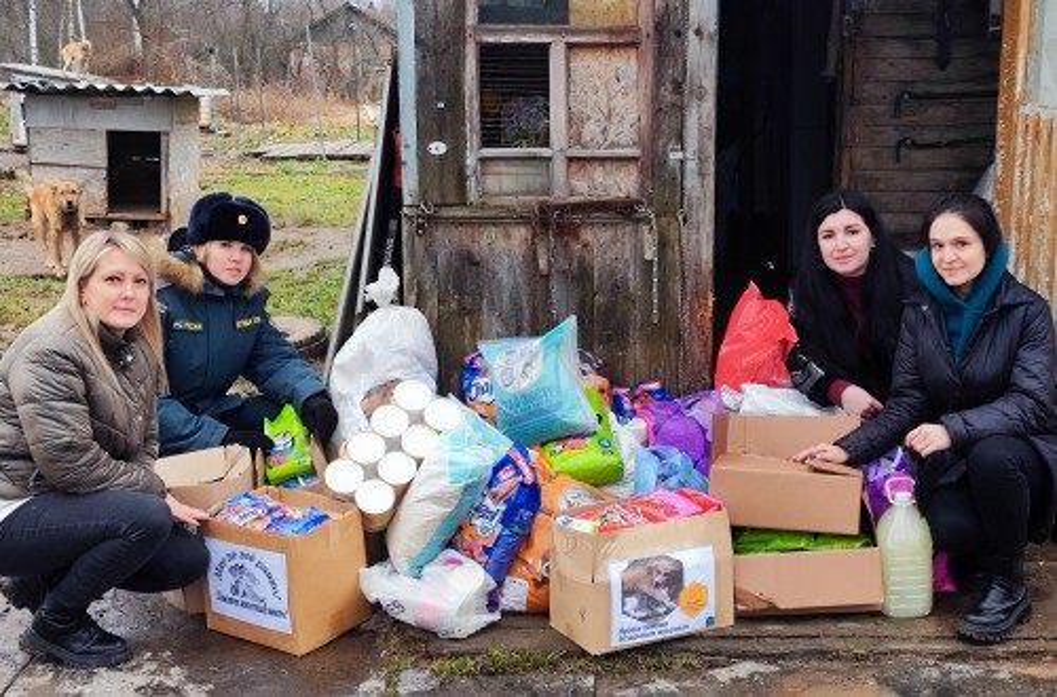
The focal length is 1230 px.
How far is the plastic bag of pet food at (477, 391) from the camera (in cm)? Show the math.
Edge pixels: (476, 349), (484, 419)
Physical size ≈ 28.9 cm
Size in the image = √((484 − 476)² + (419 − 349)²) = 70 px
Depth = focal length × physical size / size in the image = 1230 × 28.9 / 70 = 507.8 cm
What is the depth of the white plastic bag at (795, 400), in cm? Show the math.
Edge pixels: (738, 409), (842, 412)
Physical size ≈ 38.8 cm
Size in the image = √((842 − 738)² + (412 − 409)²) = 104 px
Depth = focal length × physical size / size in the image = 1230 × 38.8 / 104 = 458.9 cm
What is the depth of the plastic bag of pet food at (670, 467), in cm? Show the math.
Edge pixels: (632, 483), (708, 481)
Physical size ≈ 28.4 cm
Size in the image = √((708 − 632)² + (483 − 481)²) = 76 px
Depth = focal length × physical size / size in the image = 1230 × 28.4 / 76 = 459.6 cm
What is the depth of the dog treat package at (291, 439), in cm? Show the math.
Edge pixels: (283, 405), (294, 479)
Physical size ≈ 26.8 cm
Size in the image = √((294 − 283)² + (479 − 405)²) = 75 px
Depth = focal length × physical size / size in the image = 1230 × 26.8 / 75 = 439.5 cm
